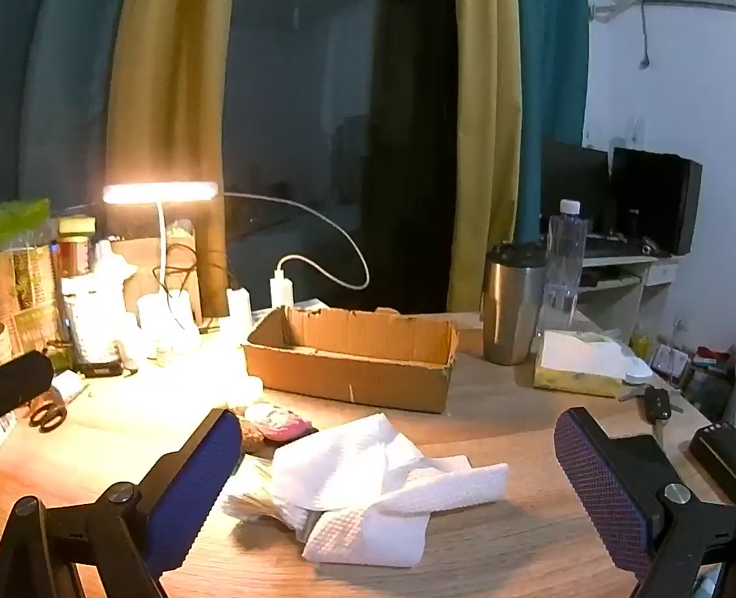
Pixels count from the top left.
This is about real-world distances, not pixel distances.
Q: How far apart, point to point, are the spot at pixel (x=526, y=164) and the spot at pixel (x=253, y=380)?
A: ~1.01 m.
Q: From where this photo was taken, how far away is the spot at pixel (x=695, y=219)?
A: ~1.35 m.
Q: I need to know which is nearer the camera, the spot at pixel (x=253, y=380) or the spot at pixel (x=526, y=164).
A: The spot at pixel (x=253, y=380).
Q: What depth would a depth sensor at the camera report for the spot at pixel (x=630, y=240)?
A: ~1.44 m.
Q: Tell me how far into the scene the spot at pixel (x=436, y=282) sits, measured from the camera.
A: ~1.26 m.
